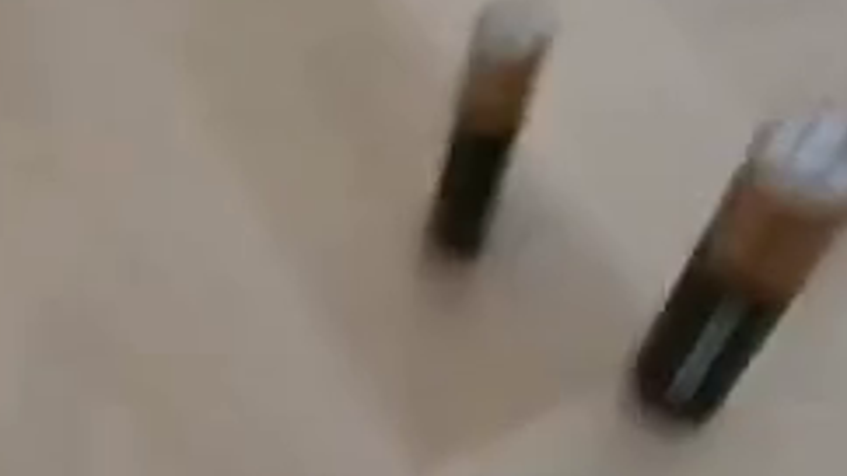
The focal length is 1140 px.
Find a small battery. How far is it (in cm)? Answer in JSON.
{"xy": [810, 173], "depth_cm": 12.3}
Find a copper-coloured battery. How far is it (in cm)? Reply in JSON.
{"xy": [516, 29], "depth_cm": 14.2}
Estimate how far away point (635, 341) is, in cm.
16.7
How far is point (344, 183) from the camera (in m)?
0.181
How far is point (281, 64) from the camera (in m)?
0.196
